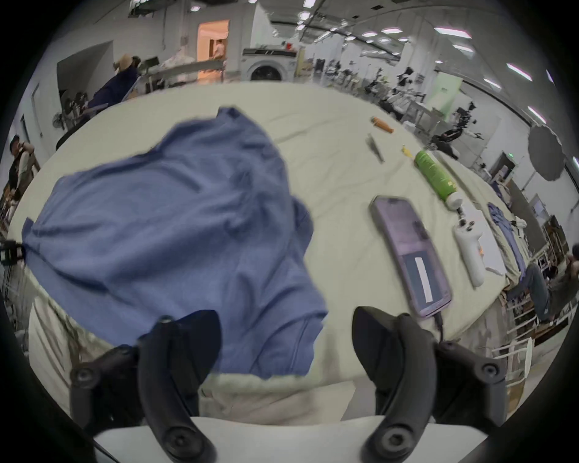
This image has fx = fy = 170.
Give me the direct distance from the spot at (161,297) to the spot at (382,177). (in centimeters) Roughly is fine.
35 centimeters
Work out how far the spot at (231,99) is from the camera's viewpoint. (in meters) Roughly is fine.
0.45 meters
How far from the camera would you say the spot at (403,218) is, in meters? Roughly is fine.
0.20 meters
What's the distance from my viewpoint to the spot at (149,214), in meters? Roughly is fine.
0.17 meters
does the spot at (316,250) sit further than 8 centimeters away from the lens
yes
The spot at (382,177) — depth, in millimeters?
273 millimeters
